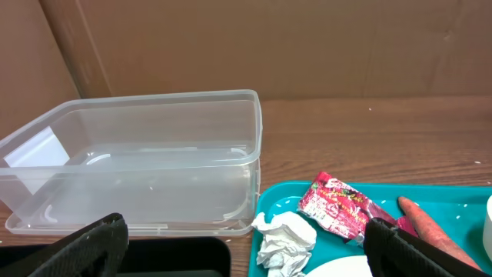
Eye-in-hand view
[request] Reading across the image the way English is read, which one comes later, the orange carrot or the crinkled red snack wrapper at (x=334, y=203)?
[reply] The orange carrot
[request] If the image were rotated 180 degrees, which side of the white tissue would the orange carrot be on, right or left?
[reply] Left
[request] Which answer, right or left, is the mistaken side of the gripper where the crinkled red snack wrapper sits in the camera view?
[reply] Left
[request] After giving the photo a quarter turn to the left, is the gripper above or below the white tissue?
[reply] Below
